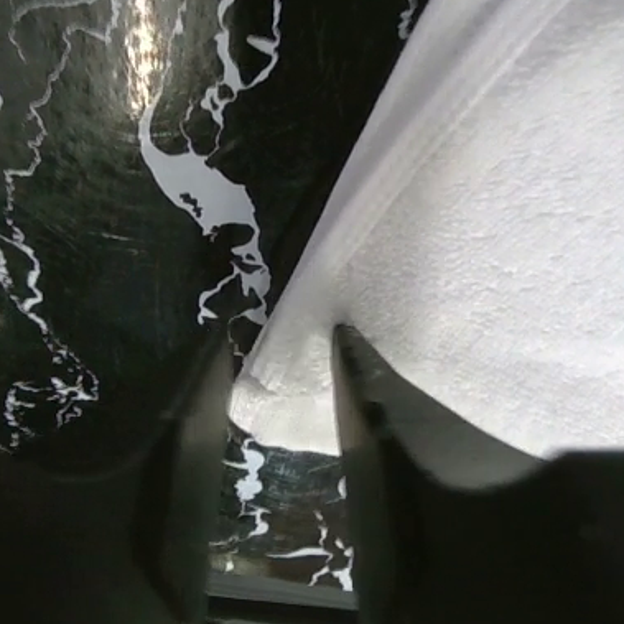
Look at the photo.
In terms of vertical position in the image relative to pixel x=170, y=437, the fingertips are further up.
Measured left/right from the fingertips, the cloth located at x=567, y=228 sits 62 millimetres to the right.
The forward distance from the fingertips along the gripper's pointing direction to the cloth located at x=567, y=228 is 13 millimetres.
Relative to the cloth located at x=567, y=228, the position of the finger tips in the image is lower.
